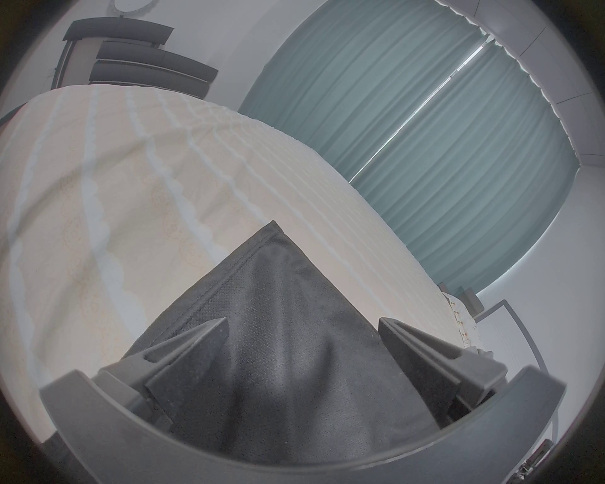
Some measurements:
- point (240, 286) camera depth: 12.0 centimetres
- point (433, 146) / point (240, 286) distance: 159.8 centimetres
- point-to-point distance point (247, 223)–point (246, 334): 11.5 centimetres
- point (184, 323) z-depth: 7.7 centimetres
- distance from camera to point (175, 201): 12.6 centimetres
